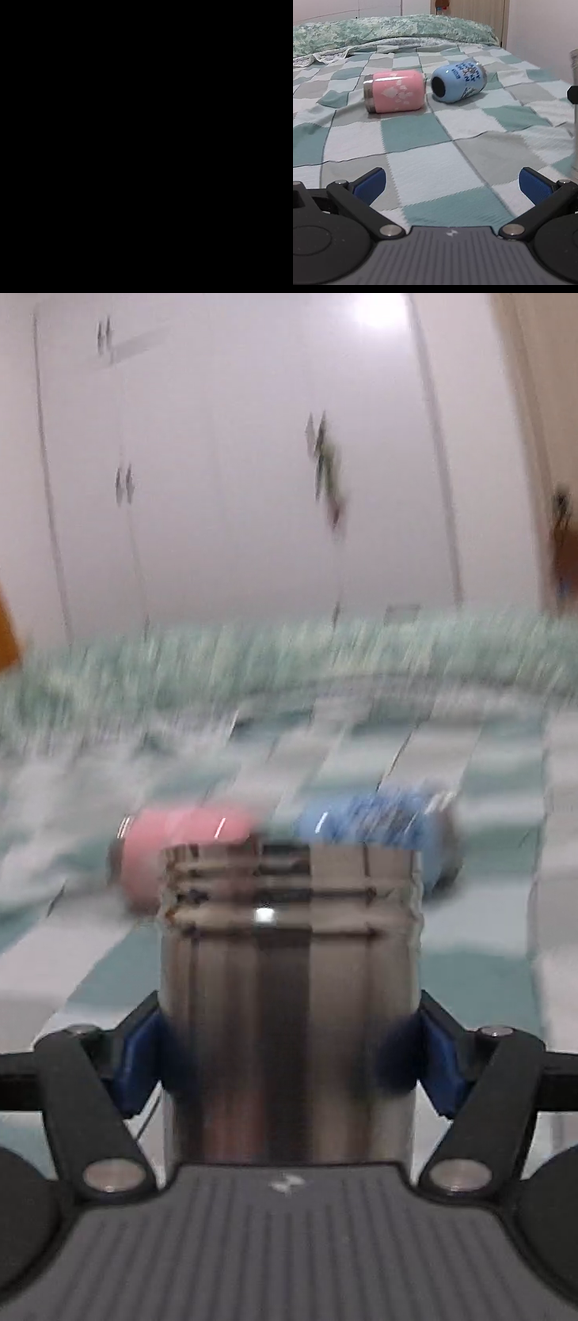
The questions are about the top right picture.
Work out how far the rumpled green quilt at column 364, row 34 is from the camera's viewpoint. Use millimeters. 888 mm
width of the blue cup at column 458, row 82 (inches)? 3.2 in
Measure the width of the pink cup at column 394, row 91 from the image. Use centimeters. 8.2 cm
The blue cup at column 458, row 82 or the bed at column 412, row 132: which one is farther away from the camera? the blue cup
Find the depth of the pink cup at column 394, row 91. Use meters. 0.378 m
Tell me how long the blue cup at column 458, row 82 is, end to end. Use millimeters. 131 mm
